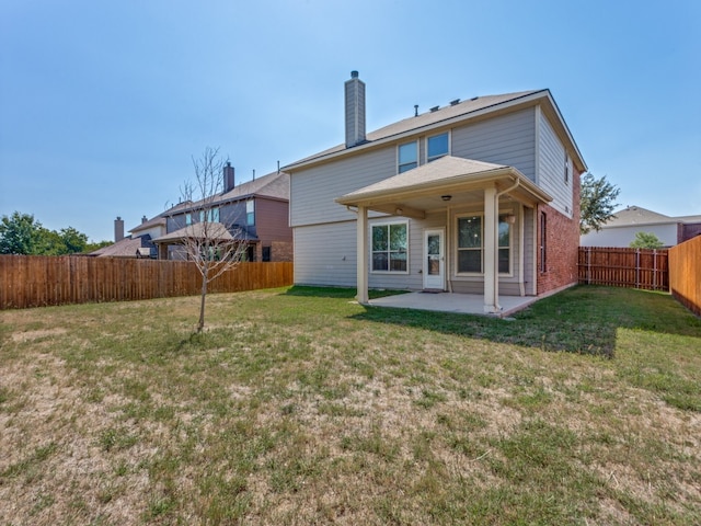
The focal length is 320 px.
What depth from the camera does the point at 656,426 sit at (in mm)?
2344

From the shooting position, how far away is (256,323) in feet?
20.2

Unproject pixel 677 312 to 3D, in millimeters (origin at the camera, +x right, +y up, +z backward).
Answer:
(7044, -1074, -6887)

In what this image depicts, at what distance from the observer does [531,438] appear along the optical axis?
86.4 inches

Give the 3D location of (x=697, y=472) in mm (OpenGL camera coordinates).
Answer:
(2024, -1225, -1866)

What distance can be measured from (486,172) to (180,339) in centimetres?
611

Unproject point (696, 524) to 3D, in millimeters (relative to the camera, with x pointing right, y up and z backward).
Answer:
(1615, -1221, -1494)

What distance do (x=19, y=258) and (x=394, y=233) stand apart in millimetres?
11104

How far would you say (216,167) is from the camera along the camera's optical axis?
7.07 meters

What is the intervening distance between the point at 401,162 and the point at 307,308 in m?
6.17

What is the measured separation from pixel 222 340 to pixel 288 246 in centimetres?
1576

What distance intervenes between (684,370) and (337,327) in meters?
4.40

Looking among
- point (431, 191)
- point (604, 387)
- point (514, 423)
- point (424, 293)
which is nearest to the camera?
point (514, 423)

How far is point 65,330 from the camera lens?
232 inches

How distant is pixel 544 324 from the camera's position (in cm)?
558

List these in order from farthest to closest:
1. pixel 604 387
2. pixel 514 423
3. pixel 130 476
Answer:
pixel 604 387
pixel 514 423
pixel 130 476

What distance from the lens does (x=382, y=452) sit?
2.08 metres

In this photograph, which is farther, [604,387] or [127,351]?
[127,351]

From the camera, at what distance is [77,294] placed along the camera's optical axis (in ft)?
32.2

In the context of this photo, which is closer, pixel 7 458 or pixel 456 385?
pixel 7 458

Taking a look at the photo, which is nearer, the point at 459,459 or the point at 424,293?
the point at 459,459

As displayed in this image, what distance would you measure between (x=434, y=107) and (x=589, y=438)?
44.7 ft

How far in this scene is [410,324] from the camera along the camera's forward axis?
5723 millimetres
